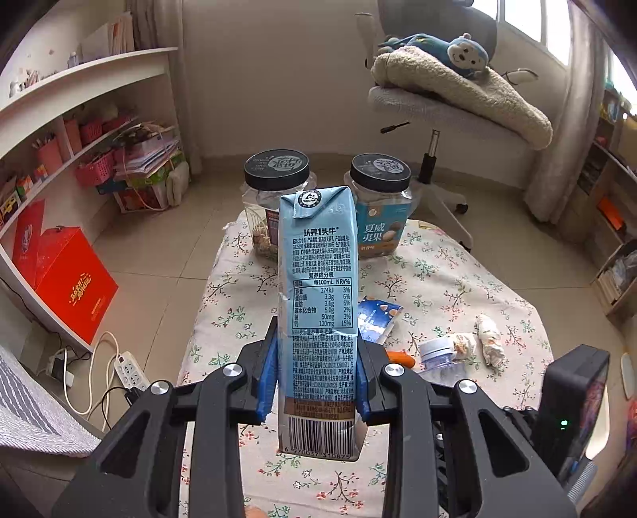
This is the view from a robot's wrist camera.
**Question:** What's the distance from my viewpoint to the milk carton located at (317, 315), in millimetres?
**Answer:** 94 mm

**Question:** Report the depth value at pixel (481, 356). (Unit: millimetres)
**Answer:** 293 mm

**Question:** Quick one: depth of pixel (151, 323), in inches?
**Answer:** 23.8 in

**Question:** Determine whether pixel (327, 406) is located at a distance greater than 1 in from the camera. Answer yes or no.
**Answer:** yes

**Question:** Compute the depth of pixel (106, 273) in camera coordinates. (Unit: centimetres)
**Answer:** 61.4 cm

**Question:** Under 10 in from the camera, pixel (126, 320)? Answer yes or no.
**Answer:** no

